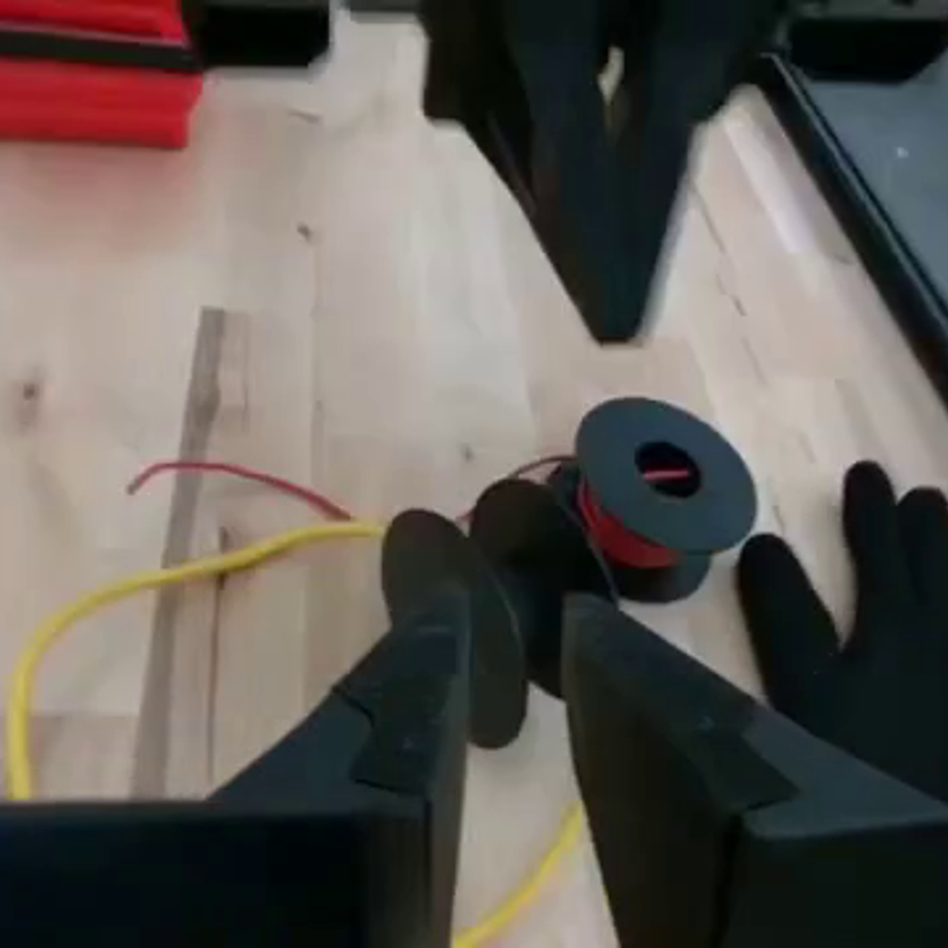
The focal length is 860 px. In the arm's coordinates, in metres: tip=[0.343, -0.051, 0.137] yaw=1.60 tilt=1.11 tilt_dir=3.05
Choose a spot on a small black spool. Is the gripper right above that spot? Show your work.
Small black spool: at (688, 514)
Going straight down, the gripper lands at: (338, 927)
Gap right in the image ≈ 0.100 m
Gap up in the image ≈ 0.122 m
Image right, in the arm's axes = (cos(yaw), sin(yaw)) = (cos(1.60), sin(1.60)) = (-0.029, 1.000)
Image up, in the arm's axes = (-sin(yaw), cos(yaw)) = (-1.000, -0.029)
Move = gap right × image right + gap up × image up = 0.100 × (-0.029, 1.000) + 0.122 × (-1.000, -0.029) = (-0.125, 0.096) m
Target = tip + move = (0.343, -0.051) + (-0.125, 0.096) = (0.218, 0.045) m
Length of the move = √((-0.125)² + 0.096²) = 0.158 m
Lined up (within 0.02 m)? 0.158 ≥ 0.02, so no
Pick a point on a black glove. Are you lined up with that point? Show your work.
Black glove: at (922, 696)
Going straight down, the gripper lands at: (338, 927)
Gap right in the image ≈ 0.188 m
Gap up in the image ≈ 0.080 m
Image right, in the arm's axes = (cos(yaw), sin(yaw)) = (cos(1.60), sin(1.60)) = (-0.029, 1.000)
Image up, in the arm's axes = (-sin(yaw), cos(yaw)) = (-1.000, -0.029)
Move = gap right × image right + gap up × image up = 0.188 × (-0.029, 1.000) + 0.080 × (-1.000, -0.029) = (-0.085, 0.186) m
Target = tip + move = (0.343, -0.051) + (-0.085, 0.186) = (0.258, 0.135) m
Length of the move = √((-0.085)² + 0.186²) = 0.205 m
Lined up (within 0.02 m)? 0.205 ≥ 0.02, so no
